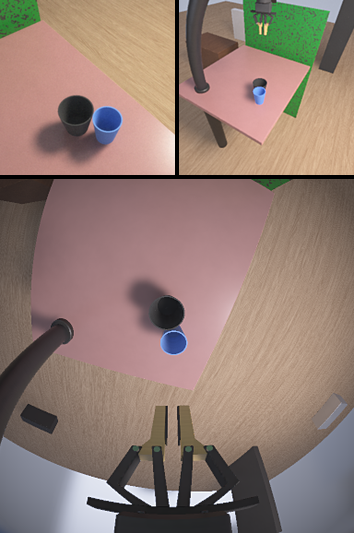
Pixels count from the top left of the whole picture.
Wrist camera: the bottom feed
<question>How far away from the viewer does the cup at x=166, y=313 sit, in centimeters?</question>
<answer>Somewhere near 47.7 cm.</answer>
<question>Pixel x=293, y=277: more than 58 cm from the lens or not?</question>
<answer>yep</answer>
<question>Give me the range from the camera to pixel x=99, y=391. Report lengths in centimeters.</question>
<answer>Close to 162.7 cm.</answer>
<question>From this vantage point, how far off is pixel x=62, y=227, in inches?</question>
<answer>12.6 in.</answer>
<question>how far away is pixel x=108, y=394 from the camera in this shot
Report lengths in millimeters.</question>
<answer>Estimated at 1647 mm.</answer>
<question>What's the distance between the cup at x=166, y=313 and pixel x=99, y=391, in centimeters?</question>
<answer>That's roughly 147.2 cm.</answer>
